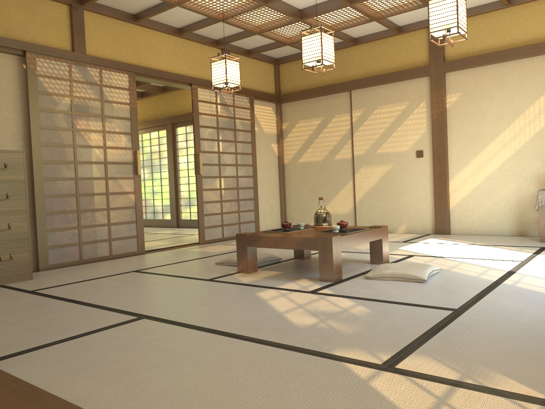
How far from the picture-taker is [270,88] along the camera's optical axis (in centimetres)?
814

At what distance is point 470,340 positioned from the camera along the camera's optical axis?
2177mm

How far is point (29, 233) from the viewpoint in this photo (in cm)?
435

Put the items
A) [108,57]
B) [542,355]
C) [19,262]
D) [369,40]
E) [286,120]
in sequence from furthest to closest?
1. [286,120]
2. [369,40]
3. [108,57]
4. [19,262]
5. [542,355]

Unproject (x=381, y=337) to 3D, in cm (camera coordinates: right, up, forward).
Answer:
(52, -64, 226)

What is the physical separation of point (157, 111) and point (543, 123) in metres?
7.49

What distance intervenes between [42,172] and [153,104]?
19.1ft

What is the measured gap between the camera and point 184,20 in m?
6.18

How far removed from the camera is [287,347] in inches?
86.3

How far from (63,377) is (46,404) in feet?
1.95

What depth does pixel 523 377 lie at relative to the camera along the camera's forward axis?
1.75 meters

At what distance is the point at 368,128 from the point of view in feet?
23.8

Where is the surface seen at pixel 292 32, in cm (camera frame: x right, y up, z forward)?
(29, 249, 684)

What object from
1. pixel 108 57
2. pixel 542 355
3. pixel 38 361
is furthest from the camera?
pixel 108 57

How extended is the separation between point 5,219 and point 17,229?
5.5 inches

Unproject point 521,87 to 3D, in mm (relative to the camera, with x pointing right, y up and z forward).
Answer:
(3133, 1474, 5930)

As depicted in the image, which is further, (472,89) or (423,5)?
(472,89)

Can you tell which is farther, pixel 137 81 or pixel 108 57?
pixel 137 81

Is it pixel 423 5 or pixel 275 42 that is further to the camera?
pixel 275 42

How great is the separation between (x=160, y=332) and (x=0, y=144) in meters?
3.31

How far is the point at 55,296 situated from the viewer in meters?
3.57

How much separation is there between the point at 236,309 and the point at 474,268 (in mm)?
2163

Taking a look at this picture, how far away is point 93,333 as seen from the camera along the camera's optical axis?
256cm
